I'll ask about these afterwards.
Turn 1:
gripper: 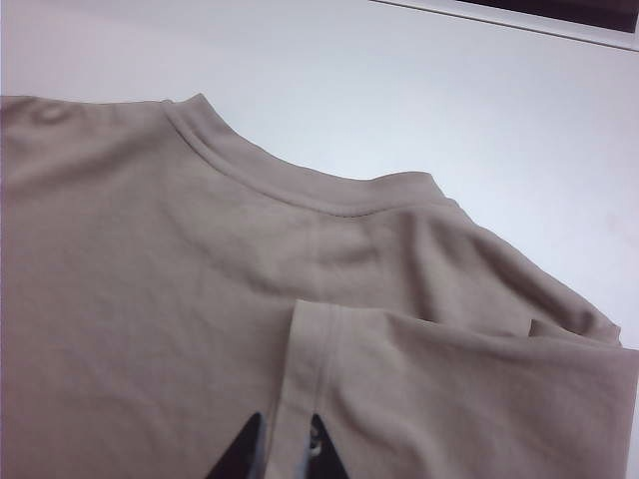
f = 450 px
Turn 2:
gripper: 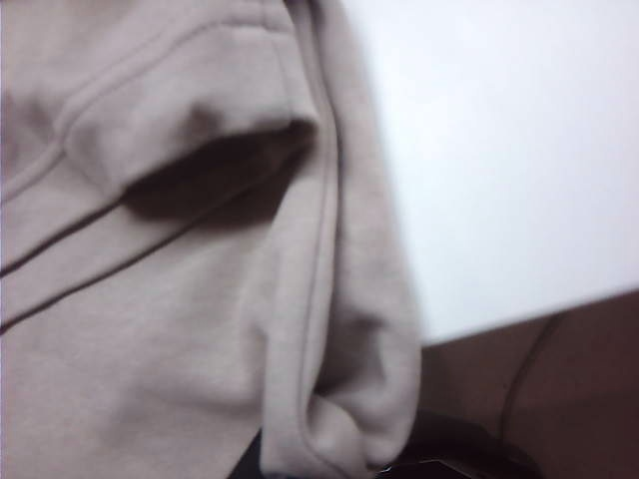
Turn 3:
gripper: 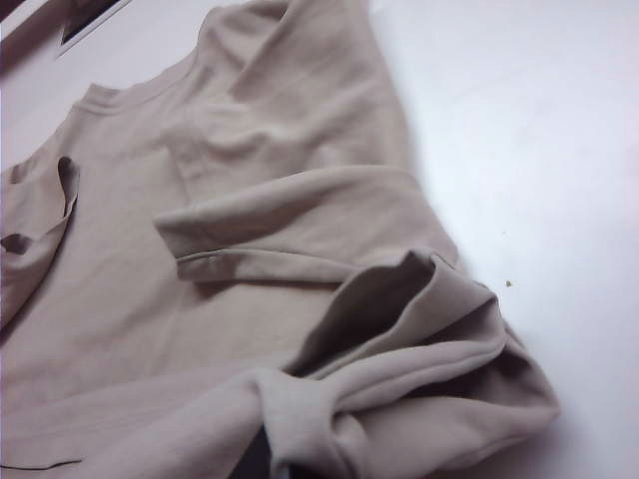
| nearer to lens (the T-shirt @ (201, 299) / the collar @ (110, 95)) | The T-shirt. |
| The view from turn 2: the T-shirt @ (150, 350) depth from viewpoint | 0.116 m. |
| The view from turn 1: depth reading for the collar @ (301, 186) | 0.290 m. |
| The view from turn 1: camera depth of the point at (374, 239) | 0.267 m. |
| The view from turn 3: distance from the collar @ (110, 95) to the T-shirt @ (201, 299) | 0.261 m. |
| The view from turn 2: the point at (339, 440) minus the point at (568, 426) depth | -0.661 m. |
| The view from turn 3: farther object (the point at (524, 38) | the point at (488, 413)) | The point at (524, 38). |
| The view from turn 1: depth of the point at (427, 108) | 0.302 m. |
